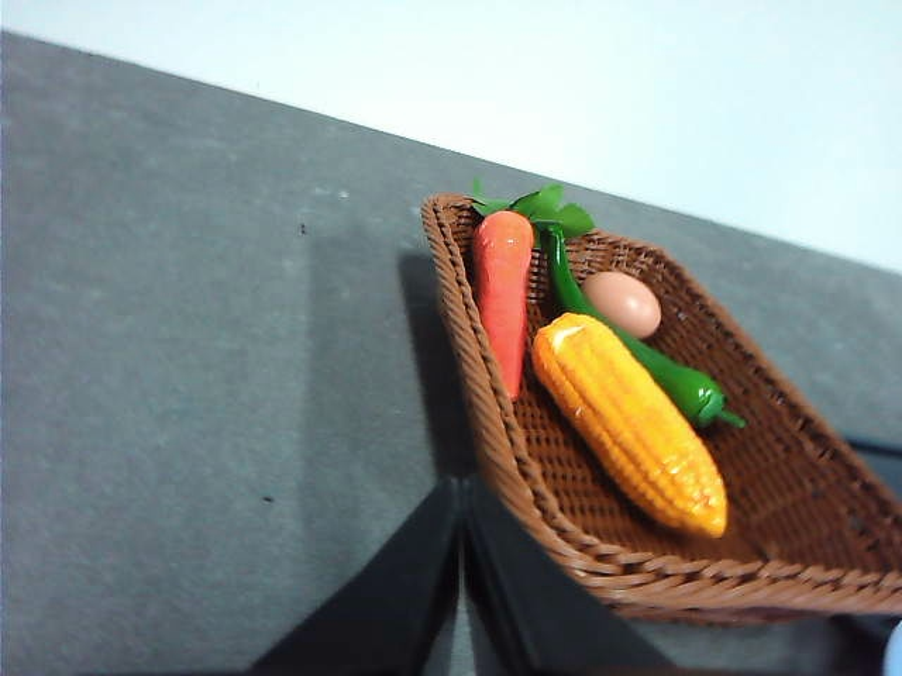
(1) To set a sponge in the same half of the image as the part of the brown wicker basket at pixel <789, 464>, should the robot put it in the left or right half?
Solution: right
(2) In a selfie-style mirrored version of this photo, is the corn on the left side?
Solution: yes
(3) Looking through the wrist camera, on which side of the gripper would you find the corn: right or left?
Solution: right
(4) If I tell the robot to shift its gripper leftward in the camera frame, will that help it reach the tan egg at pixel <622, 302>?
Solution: no
